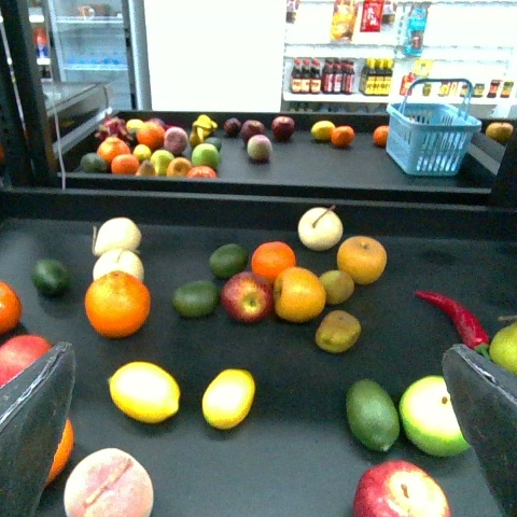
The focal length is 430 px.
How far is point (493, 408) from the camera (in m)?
0.08
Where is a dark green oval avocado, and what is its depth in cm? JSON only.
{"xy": [372, 414], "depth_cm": 48.6}
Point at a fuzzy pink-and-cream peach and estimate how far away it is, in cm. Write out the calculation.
Location: (108, 486)
Edges: (66, 482), (151, 482)
Apparent size = 151 - 66 = 85 px
Actual size ≈ 7.8 cm
Depth = focal length × actual size / apparent size = 430 × 7.8 / 85 = 39.5 cm
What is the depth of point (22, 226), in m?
0.98
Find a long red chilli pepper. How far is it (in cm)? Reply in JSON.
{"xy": [452, 315], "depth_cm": 69.3}
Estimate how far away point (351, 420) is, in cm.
50.3
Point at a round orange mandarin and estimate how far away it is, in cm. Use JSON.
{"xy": [119, 305], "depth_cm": 62.3}
